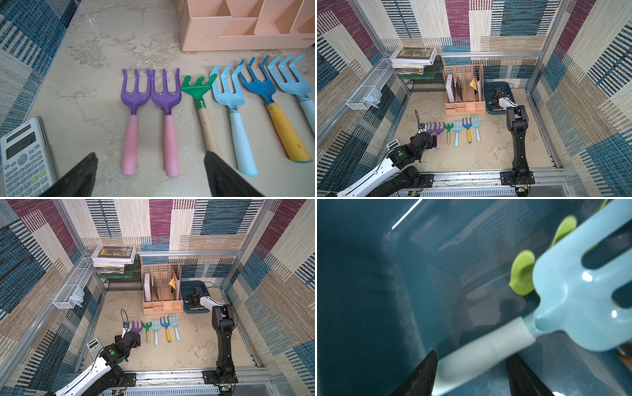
What is the projected distance from the fingertips to the storage box near (368, 301) along the approach direction (centimetres)? 4.0 cm
From the camera, how far is the hand rake near (569, 304) (centimetres)? 6.9 cm
What's the horizontal offset of the storage box near (368, 301) from the tool tip in this view (centimetres)? left by 11.3 cm
How should I move — left/right, up/down — so the gripper aims at the hand rake near (569, 304) (centimetres)? right by 6.0 cm, then up by 5.3 cm
